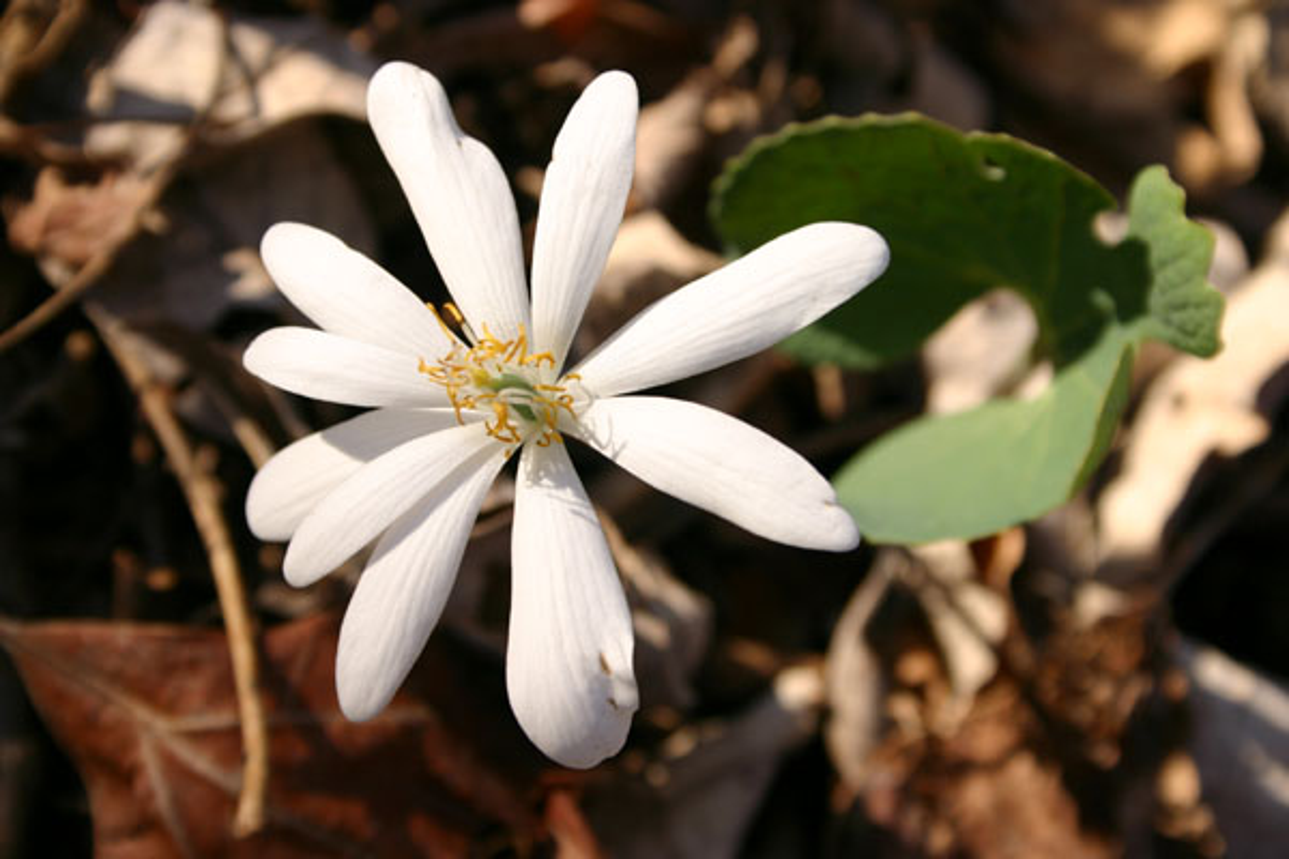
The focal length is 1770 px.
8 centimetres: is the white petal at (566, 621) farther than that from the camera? yes
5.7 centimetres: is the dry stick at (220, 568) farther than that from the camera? yes
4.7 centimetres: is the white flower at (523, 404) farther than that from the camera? yes
